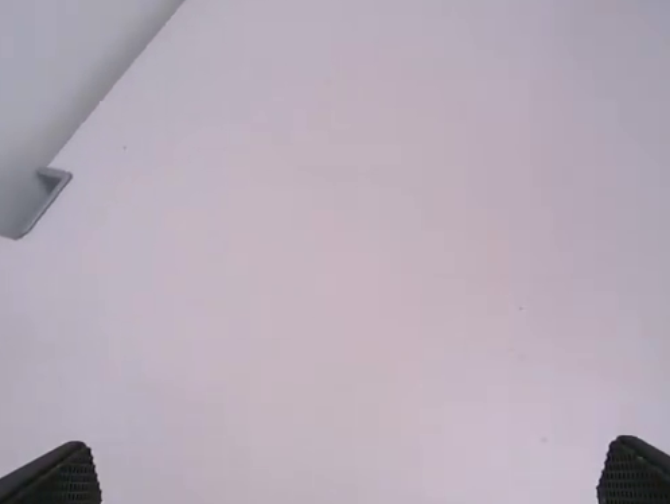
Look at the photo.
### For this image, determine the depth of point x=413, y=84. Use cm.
Around 39.8 cm.

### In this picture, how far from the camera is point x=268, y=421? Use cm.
Around 27.3 cm.

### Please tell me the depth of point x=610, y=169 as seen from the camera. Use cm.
Around 32.3 cm.

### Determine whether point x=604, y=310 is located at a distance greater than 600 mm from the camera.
No.

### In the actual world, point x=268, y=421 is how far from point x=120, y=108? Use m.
Around 0.310 m.

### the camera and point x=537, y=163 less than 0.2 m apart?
No.

